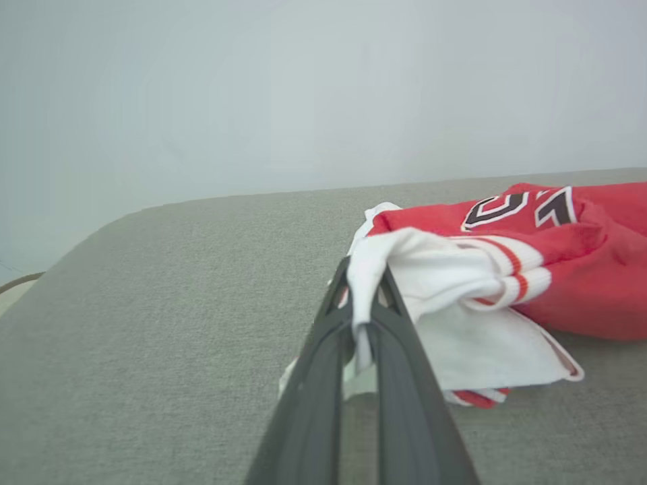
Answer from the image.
- Need the closer of point (x=294, y=64) and point (x=42, y=332) to the camera.
- Point (x=42, y=332).
- Need the closer of point (x=351, y=172) and point (x=335, y=79) to the camera.
- Point (x=335, y=79).
- Need the closer of point (x=280, y=82) and point (x=624, y=377) to the camera.
- Point (x=624, y=377).
- Guess how far point (x=195, y=389) is from the lens. [inches]
- 7.2 inches.
- Point (x=335, y=79) is how far from point (x=195, y=389) (inches)?
- 17.0 inches.
- Could you work out the distance between point (x=624, y=377) and point (x=294, y=64) (inches)?
- 19.1 inches.
- What is the distance between point (x=351, y=172) and point (x=42, y=332), measured point to point (inches)?
- 16.8 inches.
